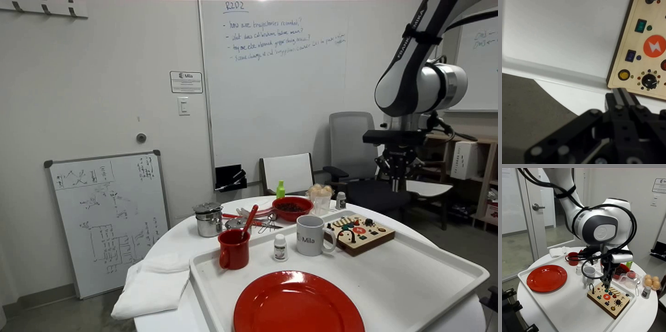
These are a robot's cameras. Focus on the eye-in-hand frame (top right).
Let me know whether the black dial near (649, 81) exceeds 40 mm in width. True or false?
false
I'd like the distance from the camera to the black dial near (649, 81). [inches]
I'd estimate 12.9 in.
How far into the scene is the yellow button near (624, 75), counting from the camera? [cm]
Maybe 33.1 cm.
